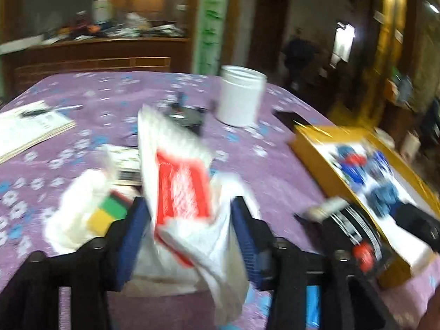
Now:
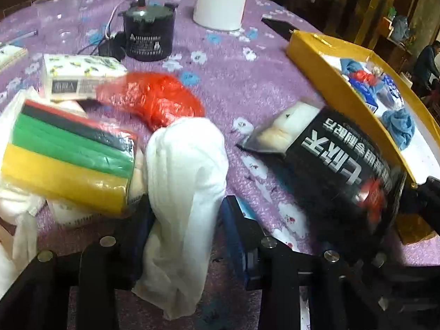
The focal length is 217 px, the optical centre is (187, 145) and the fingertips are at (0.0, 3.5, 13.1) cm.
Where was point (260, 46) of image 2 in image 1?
[268, 142]
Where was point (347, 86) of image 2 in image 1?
[335, 173]
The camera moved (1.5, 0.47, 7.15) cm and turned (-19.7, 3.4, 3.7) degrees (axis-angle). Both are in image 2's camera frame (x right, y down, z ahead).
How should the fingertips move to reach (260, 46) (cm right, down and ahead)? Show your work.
In image 1: (268, 142)
Lens distortion: too large to triangulate
Depth by eye ≈ 28.0 cm
Right of the camera ≈ 10.6 cm
Down from the camera ≈ -14.5 cm
From the fingertips = (right, down, depth) - fingertips = (10.6, -14.5, 28.0) - (0.0, 3.5, 13.1) = (10.6, -18.0, 14.9) cm
Would the fingertips close on that exact spot? no
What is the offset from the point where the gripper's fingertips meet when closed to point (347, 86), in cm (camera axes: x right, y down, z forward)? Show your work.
In image 1: (335, 173)
Lens distortion: too large to triangulate
Depth by eye ≈ 17.6 cm
Right of the camera ≈ 16.8 cm
Down from the camera ≈ -6.3 cm
From the fingertips = (right, down, depth) - fingertips = (16.8, -6.3, 17.6) - (0.0, 3.5, 13.1) = (16.8, -9.8, 4.5) cm
Would the fingertips close on that exact spot? no
